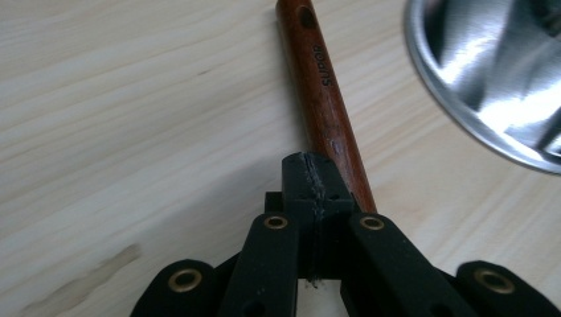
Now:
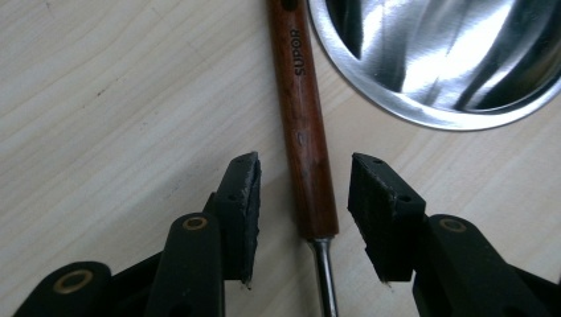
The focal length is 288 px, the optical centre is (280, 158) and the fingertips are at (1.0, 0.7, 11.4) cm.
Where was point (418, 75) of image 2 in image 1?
[502, 113]
